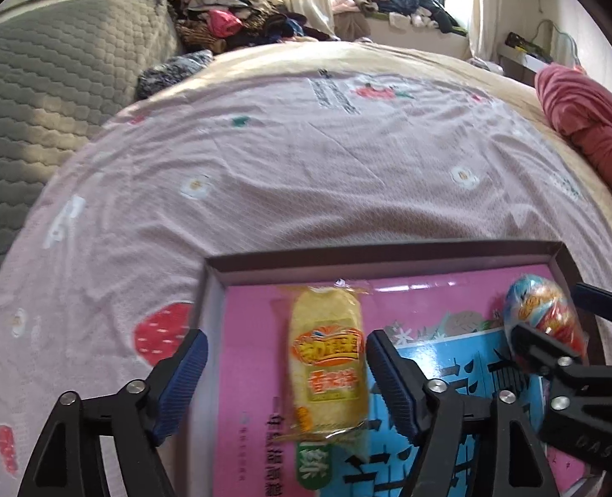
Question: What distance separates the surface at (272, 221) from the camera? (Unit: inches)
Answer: 8.0 in

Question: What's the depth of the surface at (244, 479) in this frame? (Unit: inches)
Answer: 3.9 in

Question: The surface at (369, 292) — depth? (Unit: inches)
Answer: 6.5 in

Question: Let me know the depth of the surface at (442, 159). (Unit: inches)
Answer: 9.8 in

